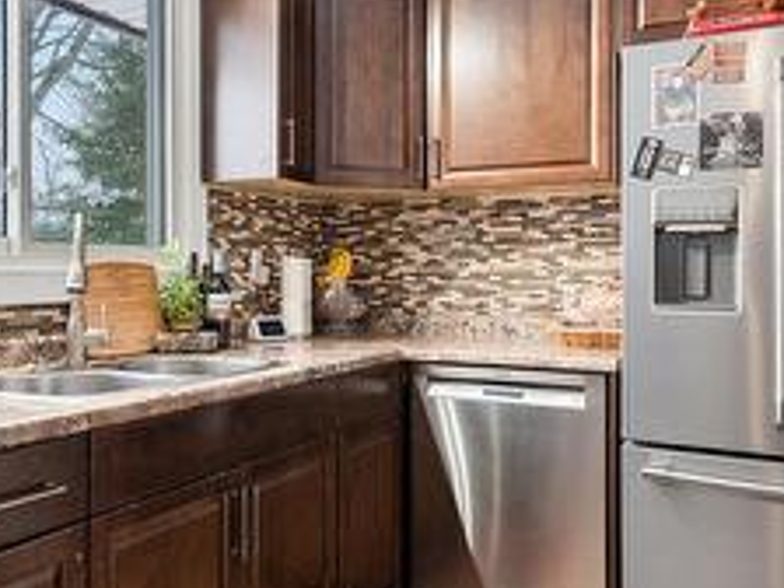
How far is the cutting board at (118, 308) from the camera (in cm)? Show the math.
Endpoints: (123, 260), (123, 355)
Actual span ≈ 28.2 cm
Span in pixels = 355 - 260 = 95 px
Focal length ≈ 800 px
Distance from the camera = focal length * actual span / span in pixels = 800 * 28.2 / 95 = 237.5 cm
